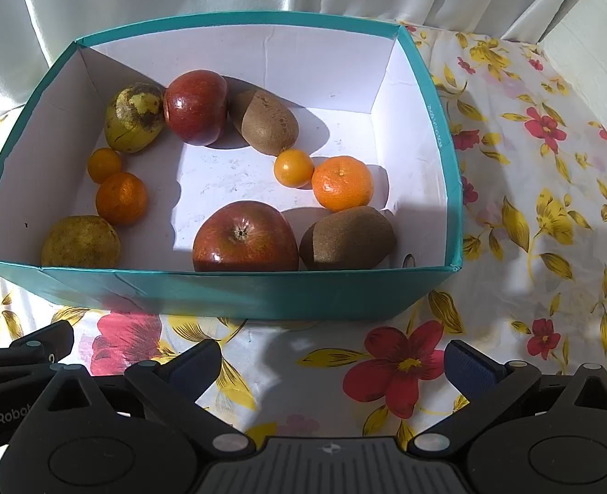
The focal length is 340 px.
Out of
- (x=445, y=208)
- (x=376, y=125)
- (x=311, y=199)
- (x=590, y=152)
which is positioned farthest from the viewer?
(x=590, y=152)

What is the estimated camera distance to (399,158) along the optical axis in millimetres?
246

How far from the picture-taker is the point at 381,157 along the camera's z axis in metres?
0.289

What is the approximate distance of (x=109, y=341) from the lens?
8.69 inches

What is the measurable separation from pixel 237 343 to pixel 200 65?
0.230m

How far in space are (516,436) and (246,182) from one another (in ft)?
0.847

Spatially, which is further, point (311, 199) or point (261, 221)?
point (311, 199)

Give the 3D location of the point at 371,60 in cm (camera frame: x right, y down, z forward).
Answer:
(5.4, -15.5, 24.9)

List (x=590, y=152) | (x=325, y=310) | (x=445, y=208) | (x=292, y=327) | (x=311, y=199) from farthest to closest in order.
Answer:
(x=590, y=152) > (x=311, y=199) > (x=292, y=327) > (x=325, y=310) > (x=445, y=208)

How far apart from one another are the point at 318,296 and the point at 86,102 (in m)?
0.281

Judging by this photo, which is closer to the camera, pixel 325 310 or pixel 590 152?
pixel 325 310

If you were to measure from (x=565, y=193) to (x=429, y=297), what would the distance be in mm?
225

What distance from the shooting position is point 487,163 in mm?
297

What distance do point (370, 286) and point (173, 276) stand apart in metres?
0.089

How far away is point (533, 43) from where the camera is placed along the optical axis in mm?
412

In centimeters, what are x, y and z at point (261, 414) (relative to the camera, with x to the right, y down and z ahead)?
(-3.0, 11.2, 20.9)

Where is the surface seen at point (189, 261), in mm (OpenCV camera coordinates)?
(-85, 10, 246)

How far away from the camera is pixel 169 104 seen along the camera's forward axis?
0.798 feet

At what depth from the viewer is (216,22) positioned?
219mm

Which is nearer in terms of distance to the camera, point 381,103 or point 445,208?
point 445,208

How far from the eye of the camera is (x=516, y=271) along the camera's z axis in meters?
0.257

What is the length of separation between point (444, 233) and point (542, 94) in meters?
0.394

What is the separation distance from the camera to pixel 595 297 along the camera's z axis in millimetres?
251
